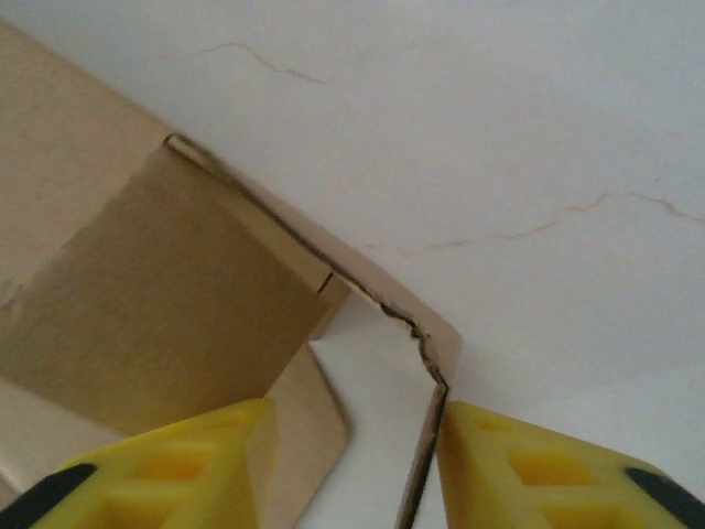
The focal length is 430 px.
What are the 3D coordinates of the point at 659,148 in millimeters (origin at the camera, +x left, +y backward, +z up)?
(-148, -205, 56)

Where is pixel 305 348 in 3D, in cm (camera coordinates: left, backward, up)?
(2.3, -22.3, -4.3)

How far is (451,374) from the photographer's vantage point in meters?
0.206

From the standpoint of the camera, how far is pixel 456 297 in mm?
213

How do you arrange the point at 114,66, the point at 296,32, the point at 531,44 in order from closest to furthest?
the point at 531,44, the point at 296,32, the point at 114,66

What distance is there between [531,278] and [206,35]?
24.5 centimetres

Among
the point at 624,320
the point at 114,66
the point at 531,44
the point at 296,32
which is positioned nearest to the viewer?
the point at 624,320

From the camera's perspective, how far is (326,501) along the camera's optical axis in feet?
0.680

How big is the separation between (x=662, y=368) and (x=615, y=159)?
99 millimetres

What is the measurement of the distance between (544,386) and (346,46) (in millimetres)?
212

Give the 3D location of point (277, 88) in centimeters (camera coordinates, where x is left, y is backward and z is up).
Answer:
(4.4, -25.6, 10.4)

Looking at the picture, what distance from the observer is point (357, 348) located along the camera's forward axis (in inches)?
8.58

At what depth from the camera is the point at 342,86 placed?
0.247 meters

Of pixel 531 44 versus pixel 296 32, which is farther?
pixel 296 32

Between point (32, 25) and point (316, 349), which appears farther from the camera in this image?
point (32, 25)

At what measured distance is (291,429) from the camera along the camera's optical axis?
8.53 inches

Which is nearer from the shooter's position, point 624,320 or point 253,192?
point 624,320

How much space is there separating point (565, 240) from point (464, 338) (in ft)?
0.222

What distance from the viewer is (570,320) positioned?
0.200 metres

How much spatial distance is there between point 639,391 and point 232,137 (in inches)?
9.71

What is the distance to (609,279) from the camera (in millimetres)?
200

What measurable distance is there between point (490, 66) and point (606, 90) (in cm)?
5.9

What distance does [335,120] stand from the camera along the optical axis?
244 mm
